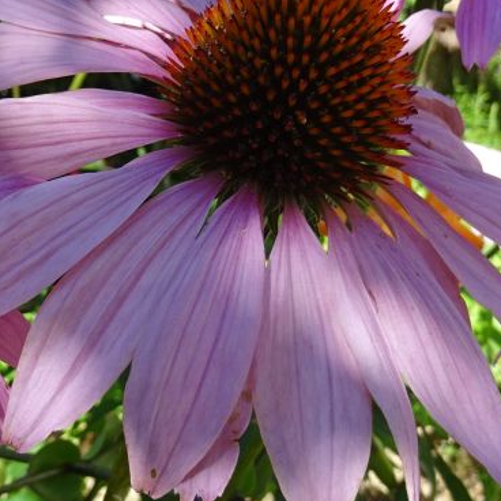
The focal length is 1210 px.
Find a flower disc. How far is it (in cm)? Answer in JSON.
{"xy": [294, 87], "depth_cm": 18.3}
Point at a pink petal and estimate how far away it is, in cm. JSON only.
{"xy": [309, 384], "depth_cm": 15.6}
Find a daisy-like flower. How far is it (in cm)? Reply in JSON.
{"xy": [234, 194], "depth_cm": 18.0}
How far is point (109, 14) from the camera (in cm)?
19.3
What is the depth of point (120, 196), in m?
0.171
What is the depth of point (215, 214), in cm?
17.6
